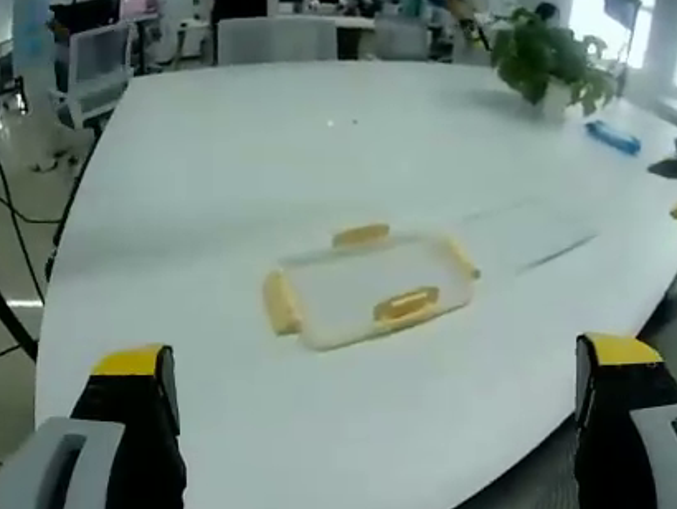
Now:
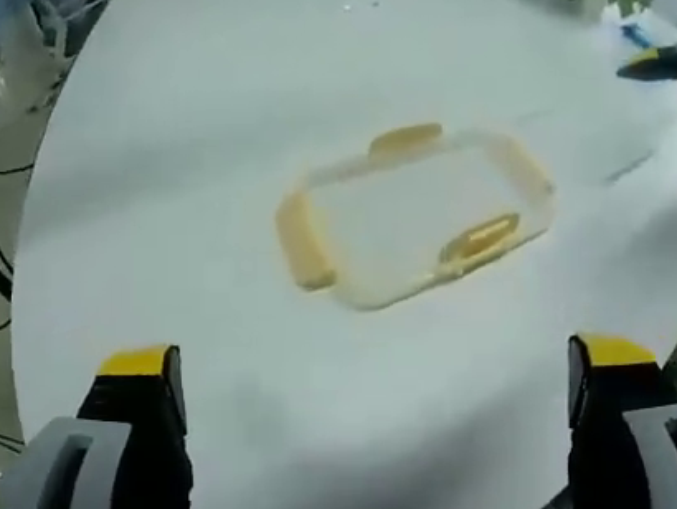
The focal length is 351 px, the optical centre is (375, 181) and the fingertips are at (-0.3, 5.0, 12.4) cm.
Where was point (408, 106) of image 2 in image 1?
[368, 210]
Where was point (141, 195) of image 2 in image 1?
[154, 261]
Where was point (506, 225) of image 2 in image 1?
[424, 296]
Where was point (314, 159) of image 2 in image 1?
[289, 246]
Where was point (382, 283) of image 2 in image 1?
[333, 332]
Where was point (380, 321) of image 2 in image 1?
[329, 358]
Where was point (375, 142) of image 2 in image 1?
[336, 238]
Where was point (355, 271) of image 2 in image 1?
[314, 324]
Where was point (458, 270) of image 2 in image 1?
[387, 327]
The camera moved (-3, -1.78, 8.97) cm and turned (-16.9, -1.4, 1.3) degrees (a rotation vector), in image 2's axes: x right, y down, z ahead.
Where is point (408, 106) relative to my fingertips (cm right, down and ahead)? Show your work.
Same point in image 1: (368, 210)
Lens distortion: small
With the camera's turn undone = (368, 210) rotated by (16.9, 1.4, -1.3) degrees = (376, 105)
Parallax in x = 376 - 408 = -32 px
Pixels from centre = 376 - 375 = 1 px
Depth = (focal length * move right - pixels from centre * move ahead) / parallax = (351 * (-3) - 1 * 8.97) / (-32) = (-1053 - 8.97) / (-32) = -1061.97 / (-32) = 33.2 cm
Right of the camera ≈ 3.2 cm
Down from the camera ≈ -7.2 cm
From the fingertips = (right, down, depth) - fingertips = (3.2, -7.2, 33.2) - (-0.3, 5.0, 12.4) = (3.5, -12.2, 20.8) cm
Would closing now pinch that exact spot? no
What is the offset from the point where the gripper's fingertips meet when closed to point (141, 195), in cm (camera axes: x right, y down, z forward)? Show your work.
Same point in image 1: (154, 261)
Lens distortion: too large to triangulate
Estimated depth ≈ 22.8 cm
Right of the camera ≈ -18.2 cm
Down from the camera ≈ 1.1 cm
From the fingertips = (right, down, depth) - fingertips = (-18.2, 1.1, 22.8) - (-0.3, 5.0, 12.4) = (-17.9, -3.9, 10.4) cm
Would closing now pinch that exact spot? no
